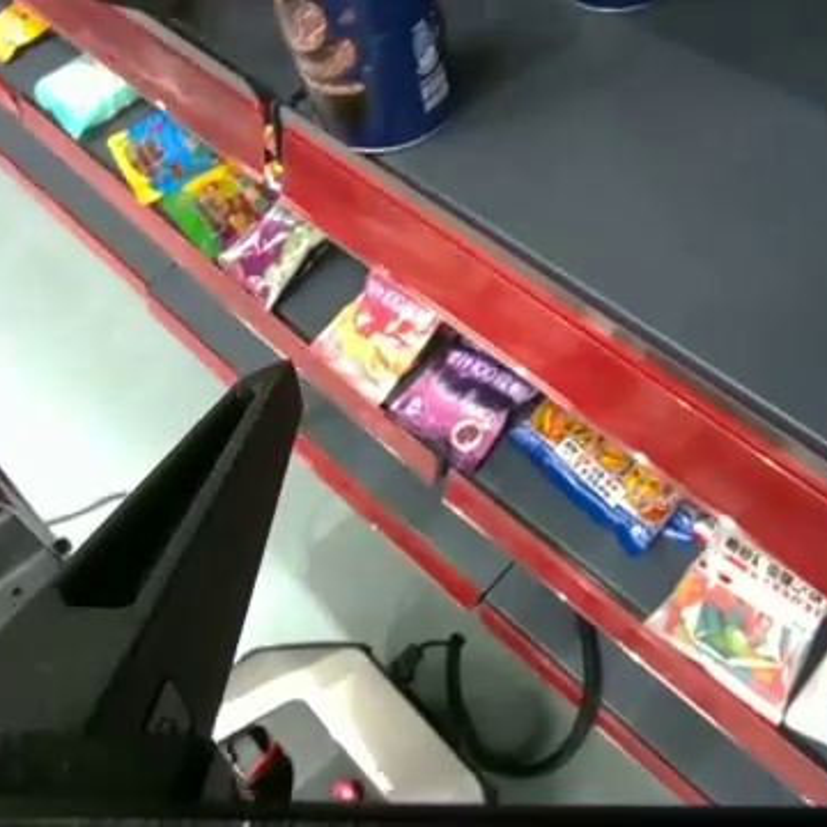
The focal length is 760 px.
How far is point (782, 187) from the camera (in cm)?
30.3
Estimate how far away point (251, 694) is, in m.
0.92
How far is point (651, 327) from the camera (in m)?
0.28
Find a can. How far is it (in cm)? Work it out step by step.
Position in the image: (364, 44)
Edges: (302, 75), (446, 75)
Span in pixels = 446 - 302 = 144 px
Actual span ≈ 5.8 cm
Depth = focal length · actual span / span in pixels = 760 · 5.8 / 144 = 30.6 cm
